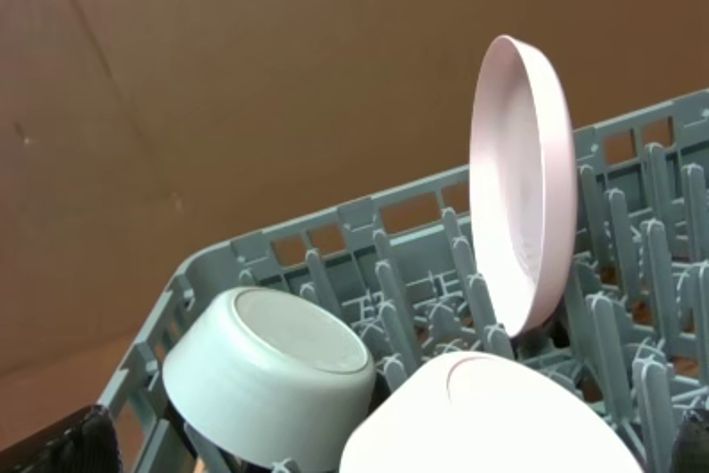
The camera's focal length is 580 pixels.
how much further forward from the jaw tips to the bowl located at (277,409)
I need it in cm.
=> Approx. 14.0 centimeters
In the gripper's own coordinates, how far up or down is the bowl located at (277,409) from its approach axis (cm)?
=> Down by 12.0 centimeters
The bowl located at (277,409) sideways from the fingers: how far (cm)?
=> Left by 5.5 centimeters
